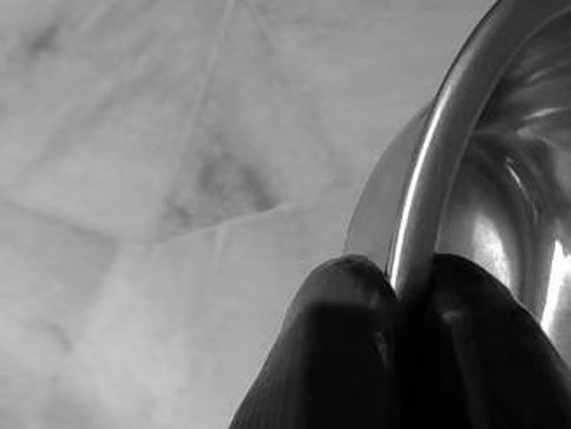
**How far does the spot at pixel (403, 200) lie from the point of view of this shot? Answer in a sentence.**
The depth is 8.8 centimetres.

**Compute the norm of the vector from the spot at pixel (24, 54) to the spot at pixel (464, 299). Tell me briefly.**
Somewhere around 70.3 centimetres.

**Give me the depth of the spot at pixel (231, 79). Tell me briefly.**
Close to 68.8 centimetres.

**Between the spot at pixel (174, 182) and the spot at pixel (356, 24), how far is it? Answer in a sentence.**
I'd say 23.3 centimetres.

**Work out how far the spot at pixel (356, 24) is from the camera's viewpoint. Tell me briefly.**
68.4 centimetres or so.

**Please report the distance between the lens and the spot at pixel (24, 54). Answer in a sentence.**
Its depth is about 70.7 centimetres.

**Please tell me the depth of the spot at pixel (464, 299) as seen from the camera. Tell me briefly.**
Approximately 7.9 centimetres.

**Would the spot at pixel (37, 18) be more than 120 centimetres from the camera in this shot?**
No

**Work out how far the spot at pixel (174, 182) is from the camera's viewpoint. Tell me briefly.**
About 68.6 centimetres from the camera.

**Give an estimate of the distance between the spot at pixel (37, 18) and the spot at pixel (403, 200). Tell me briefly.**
Roughly 69.9 centimetres in a straight line.

